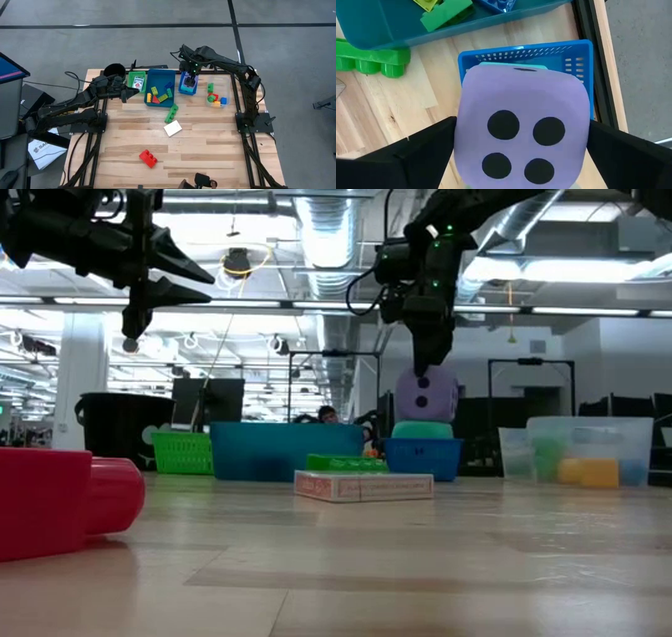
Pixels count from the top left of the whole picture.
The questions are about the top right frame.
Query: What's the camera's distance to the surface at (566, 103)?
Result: Looks like 3.5 in.
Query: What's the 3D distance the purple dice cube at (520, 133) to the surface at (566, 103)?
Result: They're about 1.1 in apart.
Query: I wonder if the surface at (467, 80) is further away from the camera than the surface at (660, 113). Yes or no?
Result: no
